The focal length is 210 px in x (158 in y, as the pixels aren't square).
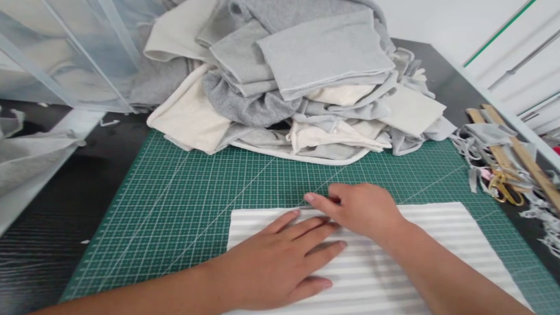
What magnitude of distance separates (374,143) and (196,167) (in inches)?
12.07

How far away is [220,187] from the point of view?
12.62 inches

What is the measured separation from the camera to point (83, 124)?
38.4cm

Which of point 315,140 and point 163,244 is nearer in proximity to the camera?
point 163,244

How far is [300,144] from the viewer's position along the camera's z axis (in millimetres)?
365

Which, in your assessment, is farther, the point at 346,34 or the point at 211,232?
the point at 346,34

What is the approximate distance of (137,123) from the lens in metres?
0.405

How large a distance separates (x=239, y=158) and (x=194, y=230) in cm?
15.5

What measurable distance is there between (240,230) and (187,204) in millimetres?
89

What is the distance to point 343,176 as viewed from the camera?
352 millimetres

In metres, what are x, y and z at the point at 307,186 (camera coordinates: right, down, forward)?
(0.045, 0.063, 0.334)

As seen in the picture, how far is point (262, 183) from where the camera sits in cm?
33.0

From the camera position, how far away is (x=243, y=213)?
11.49 inches

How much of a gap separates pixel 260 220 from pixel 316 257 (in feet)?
0.315

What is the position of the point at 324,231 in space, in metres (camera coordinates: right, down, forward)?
(0.057, 0.125, 0.257)

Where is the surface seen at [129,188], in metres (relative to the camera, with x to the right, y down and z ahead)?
(-0.206, 0.057, 0.312)

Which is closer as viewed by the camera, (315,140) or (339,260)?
(339,260)

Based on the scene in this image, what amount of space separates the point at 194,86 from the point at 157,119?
3.58 inches

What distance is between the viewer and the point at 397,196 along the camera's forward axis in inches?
13.14

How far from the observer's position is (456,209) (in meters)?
0.322

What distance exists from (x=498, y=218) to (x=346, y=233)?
28.7cm
